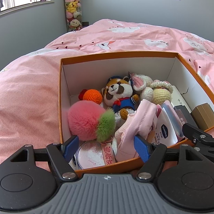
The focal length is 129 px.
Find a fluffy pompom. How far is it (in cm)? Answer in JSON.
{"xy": [85, 122], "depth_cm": 21.5}
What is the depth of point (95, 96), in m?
0.282
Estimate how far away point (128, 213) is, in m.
0.037
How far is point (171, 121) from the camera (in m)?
0.180
